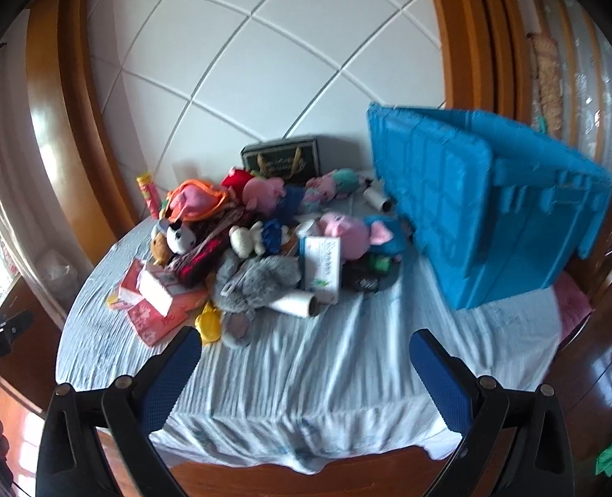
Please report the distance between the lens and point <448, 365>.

7.5 cm

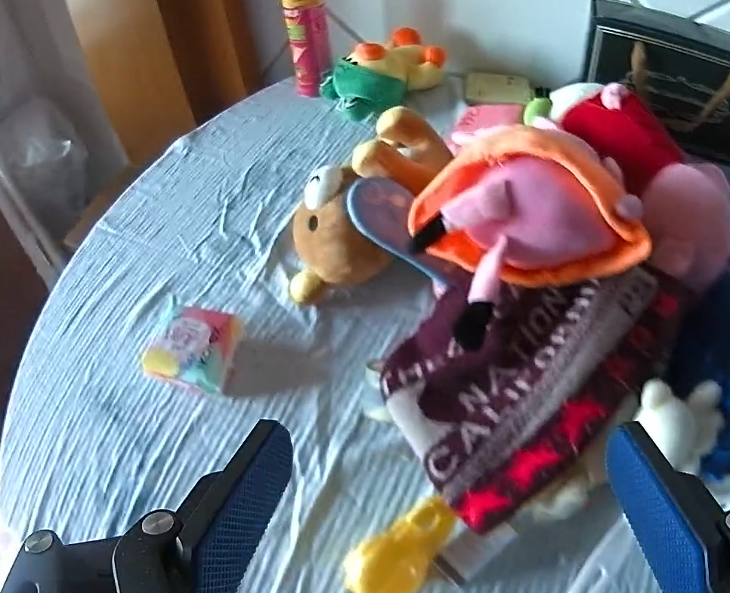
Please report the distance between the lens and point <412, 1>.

66.7 cm

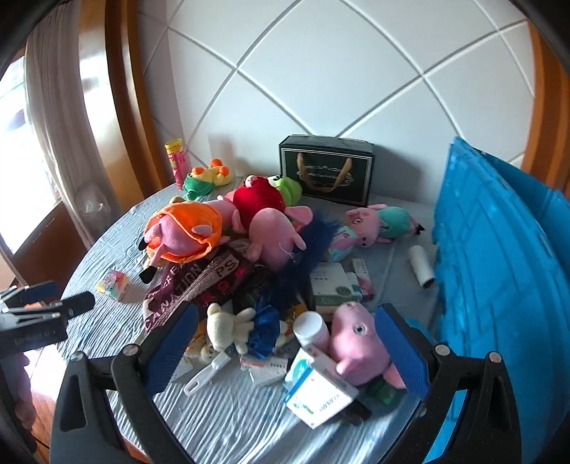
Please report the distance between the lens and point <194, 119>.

73.0 cm

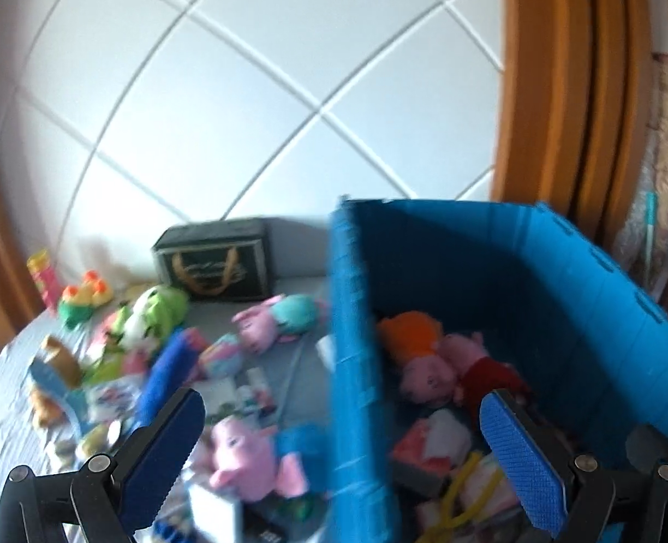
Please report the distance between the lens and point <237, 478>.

34.4 cm

